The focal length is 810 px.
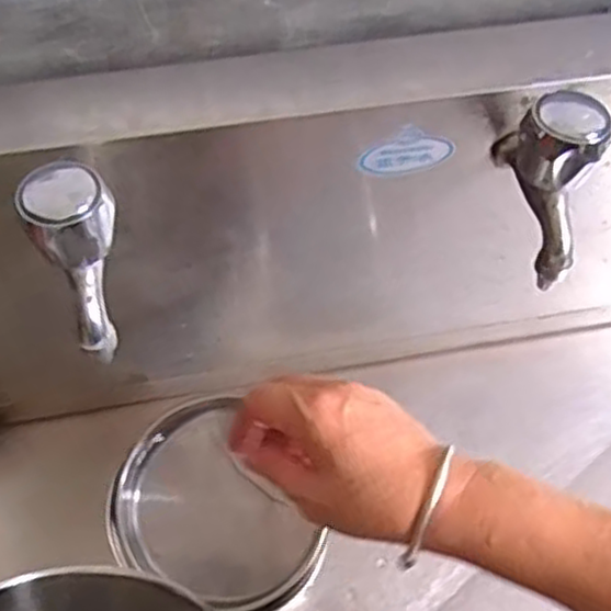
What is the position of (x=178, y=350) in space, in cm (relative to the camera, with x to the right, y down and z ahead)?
(-9.1, 3.2, 57.9)

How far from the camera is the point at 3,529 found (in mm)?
602

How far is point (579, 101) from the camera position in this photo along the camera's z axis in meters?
0.427

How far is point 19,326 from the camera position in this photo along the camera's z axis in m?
0.566

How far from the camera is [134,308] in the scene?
52.5 centimetres

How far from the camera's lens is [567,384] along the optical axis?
0.673m

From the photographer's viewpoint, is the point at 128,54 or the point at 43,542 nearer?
the point at 128,54

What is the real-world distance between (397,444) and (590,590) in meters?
0.104

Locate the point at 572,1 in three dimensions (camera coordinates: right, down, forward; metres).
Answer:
(0.169, -0.193, 0.516)

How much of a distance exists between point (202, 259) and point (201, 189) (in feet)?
0.173

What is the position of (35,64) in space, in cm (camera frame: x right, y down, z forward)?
(-15.3, -13.7, 45.8)

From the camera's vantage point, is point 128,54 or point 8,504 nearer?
point 128,54

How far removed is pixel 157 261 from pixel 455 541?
0.249 m

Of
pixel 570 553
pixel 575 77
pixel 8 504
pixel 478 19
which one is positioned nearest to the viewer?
pixel 570 553

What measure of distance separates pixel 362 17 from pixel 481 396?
1.029ft

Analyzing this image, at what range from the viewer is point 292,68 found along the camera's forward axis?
1.582 ft

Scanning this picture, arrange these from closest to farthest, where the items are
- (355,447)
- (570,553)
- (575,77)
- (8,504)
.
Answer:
(570,553), (355,447), (575,77), (8,504)

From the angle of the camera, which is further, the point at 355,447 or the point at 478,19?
the point at 478,19

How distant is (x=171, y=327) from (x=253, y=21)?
207 millimetres

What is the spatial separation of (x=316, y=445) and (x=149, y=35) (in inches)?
9.83

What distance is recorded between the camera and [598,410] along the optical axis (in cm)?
66.1

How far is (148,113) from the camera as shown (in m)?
0.435

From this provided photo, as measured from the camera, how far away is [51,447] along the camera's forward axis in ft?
2.072
